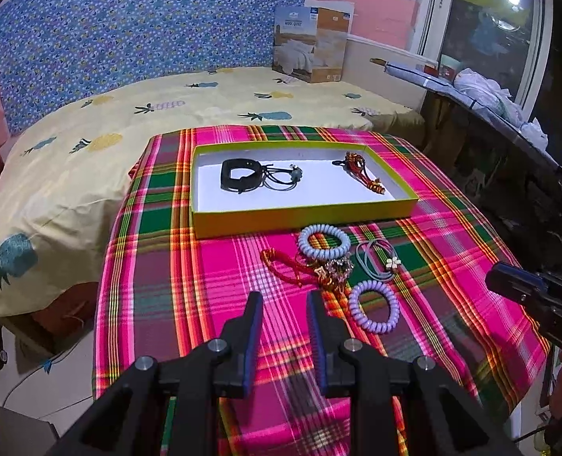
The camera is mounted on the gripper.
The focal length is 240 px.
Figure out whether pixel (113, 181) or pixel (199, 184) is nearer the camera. Pixel (199, 184).
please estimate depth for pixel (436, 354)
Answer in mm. Approx. 168 millimetres.
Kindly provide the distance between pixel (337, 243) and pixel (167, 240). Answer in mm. Approx. 177 millimetres.
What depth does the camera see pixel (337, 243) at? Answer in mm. Approx. 255 millimetres.
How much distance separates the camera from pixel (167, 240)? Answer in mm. Approx. 227 millimetres.
